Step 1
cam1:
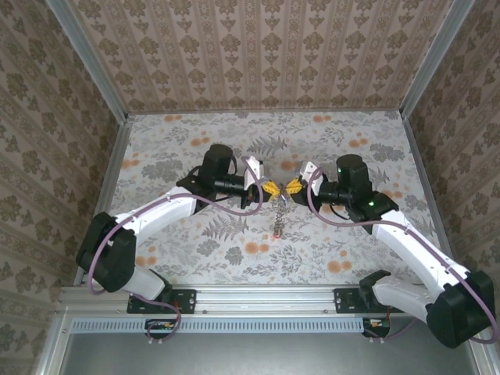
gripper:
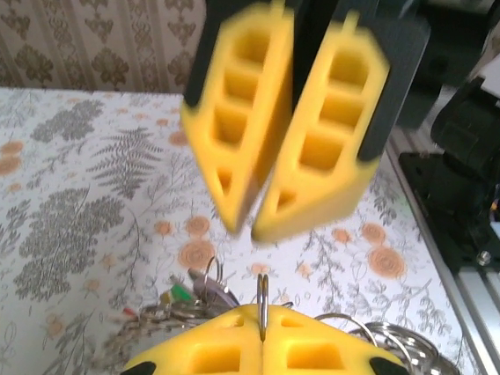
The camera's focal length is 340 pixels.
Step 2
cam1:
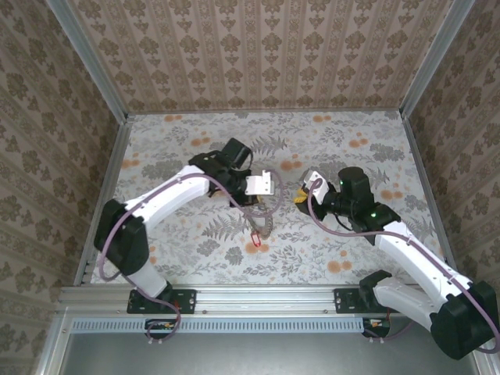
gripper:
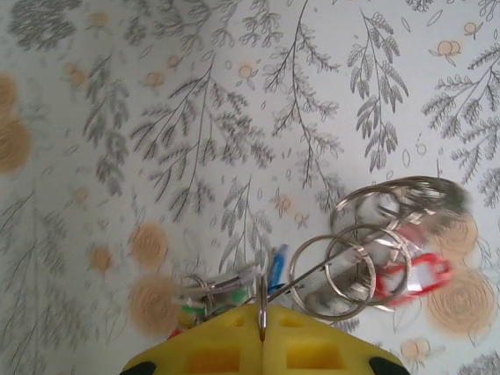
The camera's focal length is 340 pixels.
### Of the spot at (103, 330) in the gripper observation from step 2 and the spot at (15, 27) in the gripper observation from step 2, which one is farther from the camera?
the spot at (15, 27) in the gripper observation from step 2

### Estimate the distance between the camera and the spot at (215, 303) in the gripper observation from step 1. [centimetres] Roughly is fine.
approx. 32 centimetres

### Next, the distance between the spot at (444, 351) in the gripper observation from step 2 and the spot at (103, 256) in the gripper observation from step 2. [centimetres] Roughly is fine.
approx. 23 centimetres

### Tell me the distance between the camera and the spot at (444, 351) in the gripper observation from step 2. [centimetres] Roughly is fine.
approx. 20 centimetres

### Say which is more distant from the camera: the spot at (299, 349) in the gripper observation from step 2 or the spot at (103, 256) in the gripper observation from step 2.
the spot at (103, 256) in the gripper observation from step 2

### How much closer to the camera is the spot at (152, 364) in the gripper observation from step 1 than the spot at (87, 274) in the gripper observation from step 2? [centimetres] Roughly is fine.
18 centimetres

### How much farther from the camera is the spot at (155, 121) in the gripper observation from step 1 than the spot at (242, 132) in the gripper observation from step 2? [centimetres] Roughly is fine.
32 centimetres

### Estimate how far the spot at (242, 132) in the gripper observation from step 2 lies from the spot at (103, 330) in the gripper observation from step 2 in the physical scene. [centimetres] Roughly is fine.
approx. 17 centimetres

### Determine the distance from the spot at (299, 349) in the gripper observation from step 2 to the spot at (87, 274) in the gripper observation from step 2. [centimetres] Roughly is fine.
approx. 22 centimetres

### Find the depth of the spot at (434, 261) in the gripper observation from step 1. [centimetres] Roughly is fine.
approx. 37 centimetres

